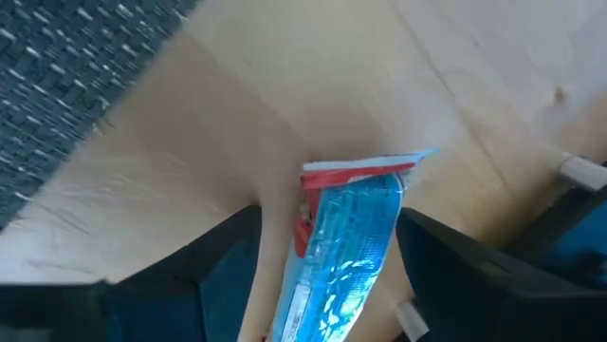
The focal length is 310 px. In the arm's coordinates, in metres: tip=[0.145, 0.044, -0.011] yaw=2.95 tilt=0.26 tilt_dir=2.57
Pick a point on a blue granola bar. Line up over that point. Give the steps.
Blue granola bar: pixel (350, 249)
Where the gripper would land: (333, 224)
Gap right in the picture ≈ 0.003 m
Gap up in the picture ≈ -0.003 m
Picture right, in the arm's axes = (cos(yaw), sin(yaw)) = (cos(2.95), sin(2.95)) = (-0.982, 0.190)
Picture up, in the arm's axes = (-sin(yaw), cos(yaw)) = (-0.190, -0.982)
Move = gap right · picture right + gap up · picture up = 0.003 · (-0.982, 0.190) + (-0.003) · (-0.190, -0.982) = (-0.002, 0.004) m
Goal = tip + move = (0.145, 0.044) + (-0.002, 0.004) = (0.143, 0.048) m
Length of the move = √((-0.002)² + 0.004²) = 0.004 m
Lined up before moving (within 0.02 m)? 0.004 < 0.02, so yes
